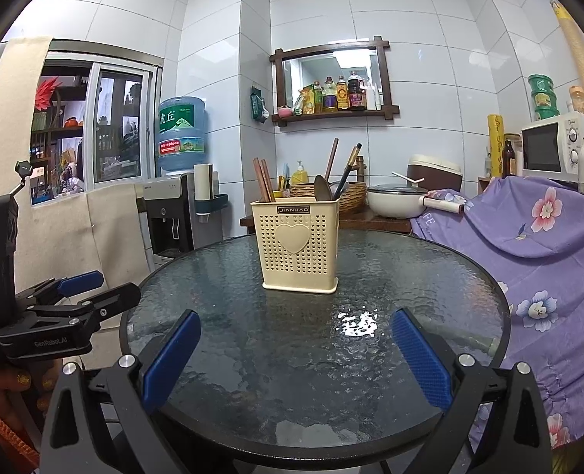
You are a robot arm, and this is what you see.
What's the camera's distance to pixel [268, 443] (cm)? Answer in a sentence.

Pixel [268, 443] has a depth from the camera of 14.2 cm.

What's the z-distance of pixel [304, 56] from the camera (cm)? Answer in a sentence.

The distance between the lens and pixel [304, 56] is 124.2 cm.

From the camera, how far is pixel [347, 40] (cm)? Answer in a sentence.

In this image, the depth of pixel [347, 40] is roughly 111.7 cm.

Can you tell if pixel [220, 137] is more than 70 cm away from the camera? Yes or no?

Yes.

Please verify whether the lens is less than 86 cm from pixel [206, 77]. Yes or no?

No.

